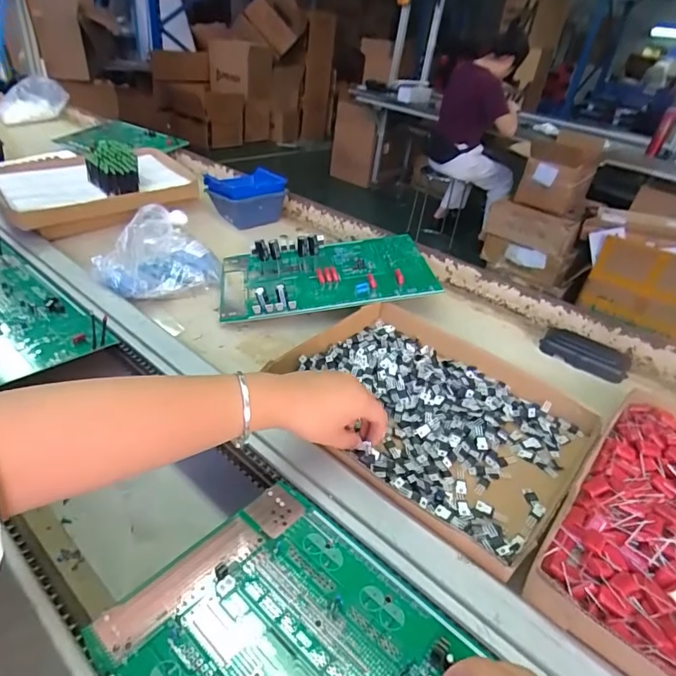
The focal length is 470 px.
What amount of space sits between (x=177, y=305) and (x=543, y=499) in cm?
53.5

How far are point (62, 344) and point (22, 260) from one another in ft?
0.865

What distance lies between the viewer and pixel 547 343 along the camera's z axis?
632mm

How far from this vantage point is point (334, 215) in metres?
0.886

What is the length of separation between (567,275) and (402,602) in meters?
2.609

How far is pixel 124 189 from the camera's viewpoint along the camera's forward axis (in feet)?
2.826

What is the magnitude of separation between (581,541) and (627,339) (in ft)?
1.116

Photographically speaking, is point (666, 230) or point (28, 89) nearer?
point (28, 89)

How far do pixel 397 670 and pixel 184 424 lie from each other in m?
0.220

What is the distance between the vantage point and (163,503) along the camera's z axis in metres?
0.519

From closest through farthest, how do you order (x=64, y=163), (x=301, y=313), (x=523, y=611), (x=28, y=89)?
(x=523, y=611) < (x=301, y=313) < (x=64, y=163) < (x=28, y=89)

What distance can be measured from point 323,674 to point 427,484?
0.580ft

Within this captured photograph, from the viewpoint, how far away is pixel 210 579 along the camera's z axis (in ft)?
1.132

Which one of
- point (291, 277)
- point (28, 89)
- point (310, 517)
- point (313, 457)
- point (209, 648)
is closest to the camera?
point (209, 648)

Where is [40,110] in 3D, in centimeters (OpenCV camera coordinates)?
(-100.0, -76.5, 156.4)

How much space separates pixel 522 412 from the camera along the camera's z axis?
1.710ft

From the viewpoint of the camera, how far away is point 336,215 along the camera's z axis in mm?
882

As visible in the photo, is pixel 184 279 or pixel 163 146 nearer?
pixel 184 279

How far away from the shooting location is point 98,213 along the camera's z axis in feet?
2.708

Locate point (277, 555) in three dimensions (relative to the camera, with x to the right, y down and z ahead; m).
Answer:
(-0.048, 0.172, 0.369)

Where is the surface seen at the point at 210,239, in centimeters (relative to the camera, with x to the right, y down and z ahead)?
(-25.5, -19.6, 92.7)

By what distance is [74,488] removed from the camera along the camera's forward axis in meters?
0.299
